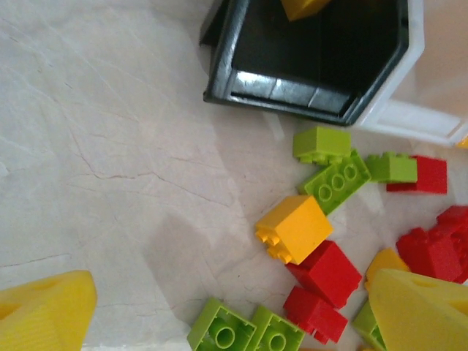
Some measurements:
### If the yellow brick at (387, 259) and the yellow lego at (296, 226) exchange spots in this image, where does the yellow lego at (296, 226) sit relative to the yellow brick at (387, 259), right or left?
Right.

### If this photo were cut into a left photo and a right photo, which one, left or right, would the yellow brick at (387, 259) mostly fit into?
Right.

